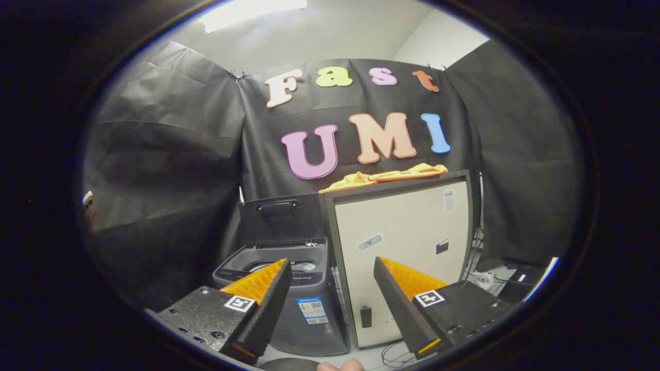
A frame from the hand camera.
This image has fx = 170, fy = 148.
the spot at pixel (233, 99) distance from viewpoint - 774 mm
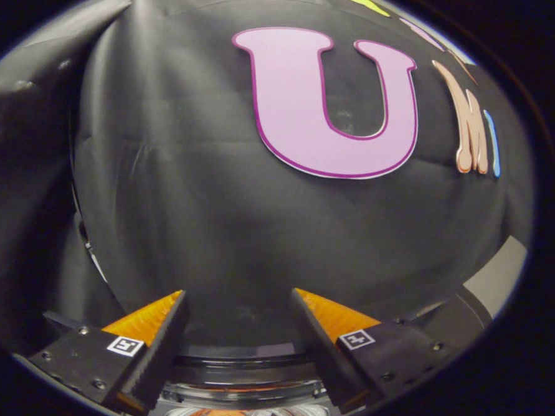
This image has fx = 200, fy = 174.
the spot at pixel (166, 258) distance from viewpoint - 292 mm
